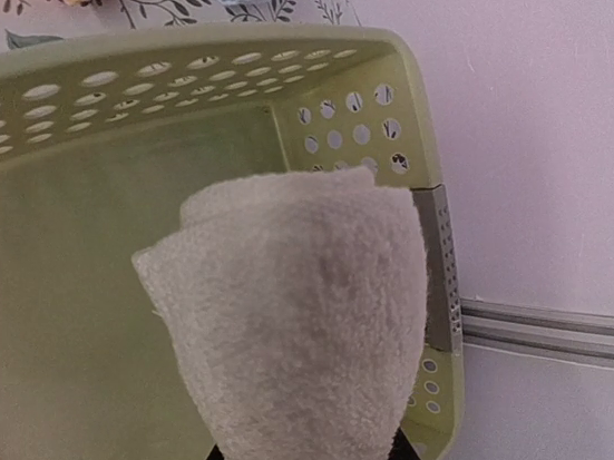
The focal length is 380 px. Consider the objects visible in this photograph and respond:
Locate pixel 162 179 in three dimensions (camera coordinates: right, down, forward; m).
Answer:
(-0.062, -0.021, 0.155)

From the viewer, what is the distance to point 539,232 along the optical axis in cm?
24.7

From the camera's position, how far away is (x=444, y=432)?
16.9cm

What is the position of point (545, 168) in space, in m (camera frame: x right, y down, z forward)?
(0.159, -0.040, 0.217)

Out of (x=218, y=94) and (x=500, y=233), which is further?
(x=500, y=233)

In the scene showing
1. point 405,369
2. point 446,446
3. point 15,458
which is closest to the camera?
point 405,369

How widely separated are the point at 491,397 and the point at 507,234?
13.8cm

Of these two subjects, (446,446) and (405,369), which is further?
(446,446)

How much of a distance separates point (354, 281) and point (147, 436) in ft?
0.493

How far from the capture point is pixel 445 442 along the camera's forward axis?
6.35 inches

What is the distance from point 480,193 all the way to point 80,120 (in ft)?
0.852

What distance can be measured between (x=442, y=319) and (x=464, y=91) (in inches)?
6.03

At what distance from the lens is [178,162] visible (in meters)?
0.159

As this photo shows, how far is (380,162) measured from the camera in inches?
6.40

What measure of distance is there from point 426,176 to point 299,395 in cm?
11.9

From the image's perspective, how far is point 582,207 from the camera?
0.212m

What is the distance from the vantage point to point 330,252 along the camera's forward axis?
0.059 metres

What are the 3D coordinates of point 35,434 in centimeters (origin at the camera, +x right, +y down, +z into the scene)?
(-11.4, 8.7, 11.5)

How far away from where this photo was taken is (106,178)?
13.8 centimetres

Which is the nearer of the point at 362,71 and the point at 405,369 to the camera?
the point at 405,369

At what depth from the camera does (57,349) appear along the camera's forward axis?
125 millimetres

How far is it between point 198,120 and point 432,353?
0.153m

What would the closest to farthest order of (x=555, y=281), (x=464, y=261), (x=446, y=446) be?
(x=446, y=446) < (x=555, y=281) < (x=464, y=261)
